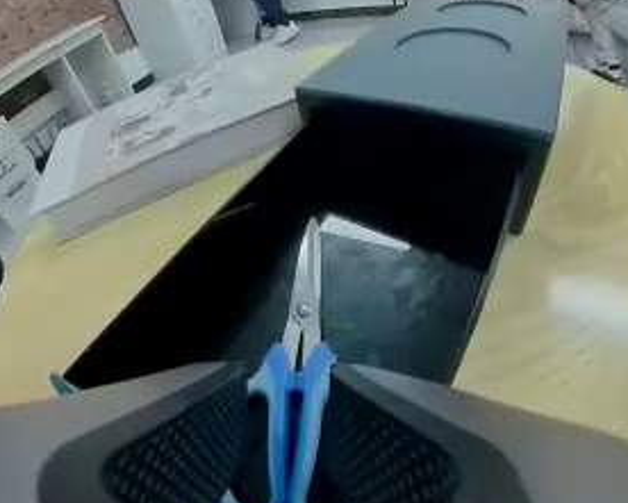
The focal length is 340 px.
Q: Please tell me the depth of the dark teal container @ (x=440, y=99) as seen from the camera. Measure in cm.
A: 16 centimetres
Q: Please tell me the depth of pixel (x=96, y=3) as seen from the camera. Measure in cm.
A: 186 centimetres
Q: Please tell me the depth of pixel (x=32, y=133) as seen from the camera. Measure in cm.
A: 178 centimetres
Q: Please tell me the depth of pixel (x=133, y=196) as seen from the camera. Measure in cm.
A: 25 centimetres
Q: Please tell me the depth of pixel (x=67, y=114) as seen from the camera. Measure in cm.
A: 194 centimetres
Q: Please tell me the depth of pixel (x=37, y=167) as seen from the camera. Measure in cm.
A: 188 centimetres
